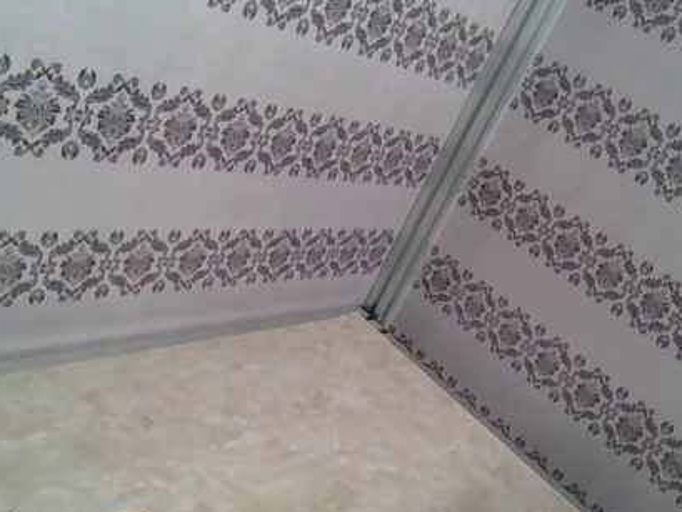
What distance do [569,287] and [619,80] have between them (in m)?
0.235

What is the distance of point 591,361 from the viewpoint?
75.1 cm

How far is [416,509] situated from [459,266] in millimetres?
374

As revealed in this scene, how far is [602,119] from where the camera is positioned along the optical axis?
73.8 centimetres

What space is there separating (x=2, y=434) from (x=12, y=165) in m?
0.192

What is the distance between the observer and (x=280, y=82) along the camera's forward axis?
1.979 ft

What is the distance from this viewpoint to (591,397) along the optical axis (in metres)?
0.752

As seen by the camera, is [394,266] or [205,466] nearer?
[205,466]

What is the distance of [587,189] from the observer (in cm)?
75.1

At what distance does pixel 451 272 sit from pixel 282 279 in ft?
0.781

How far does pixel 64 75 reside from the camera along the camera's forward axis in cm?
46.6

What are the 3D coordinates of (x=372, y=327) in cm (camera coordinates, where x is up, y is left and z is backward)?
(-9.3, -4.1, -83.9)

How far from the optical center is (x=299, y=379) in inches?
26.43

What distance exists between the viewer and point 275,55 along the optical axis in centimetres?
58.4

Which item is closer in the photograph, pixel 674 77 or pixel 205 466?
pixel 205 466

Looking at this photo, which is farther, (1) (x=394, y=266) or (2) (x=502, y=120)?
(1) (x=394, y=266)

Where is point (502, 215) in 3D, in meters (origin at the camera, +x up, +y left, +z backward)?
(0.049, -0.202, -0.822)

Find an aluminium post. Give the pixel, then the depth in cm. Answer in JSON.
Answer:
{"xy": [499, 92], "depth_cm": 80.0}
